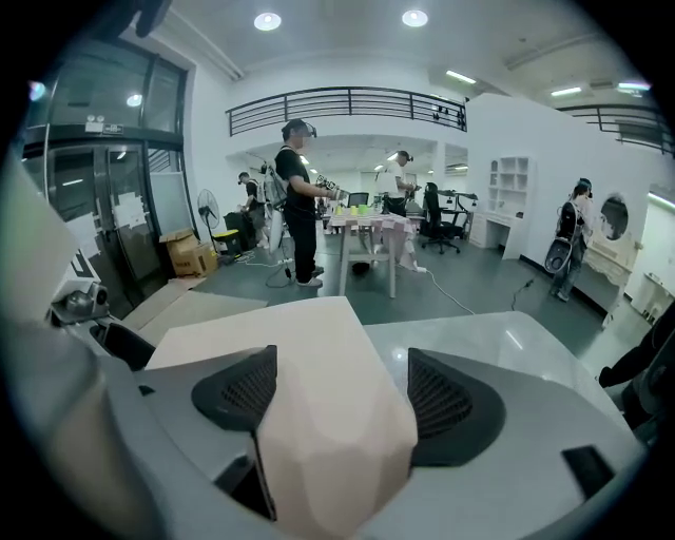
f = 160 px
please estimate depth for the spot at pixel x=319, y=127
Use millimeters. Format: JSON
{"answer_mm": 2754}
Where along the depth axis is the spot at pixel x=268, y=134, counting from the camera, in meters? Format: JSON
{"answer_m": 2.764}
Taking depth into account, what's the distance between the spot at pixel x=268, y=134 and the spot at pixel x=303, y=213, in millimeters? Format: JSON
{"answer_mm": 3282}
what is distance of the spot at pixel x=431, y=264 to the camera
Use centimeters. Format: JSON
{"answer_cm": 207.1}
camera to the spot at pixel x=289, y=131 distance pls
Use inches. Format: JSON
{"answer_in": 40.3}
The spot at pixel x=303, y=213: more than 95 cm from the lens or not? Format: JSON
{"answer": true}
